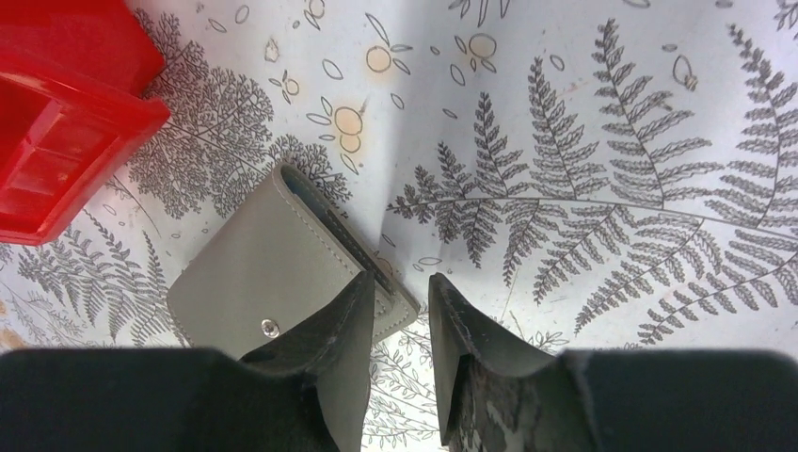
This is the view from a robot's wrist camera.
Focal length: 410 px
Query: How much left-right adjustment before the fingers are lined up with the red bin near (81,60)?
a) 10.6cm left b) 10.6cm right
Result: a) 10.6cm left
Query: By how much should the gripper move forward to bring its tips level with the card holder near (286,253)? Use cm.
Result: 1.2cm
Query: From the wrist camera view, is the card holder on the gripper's left side?
a) Yes b) No
Result: a) Yes
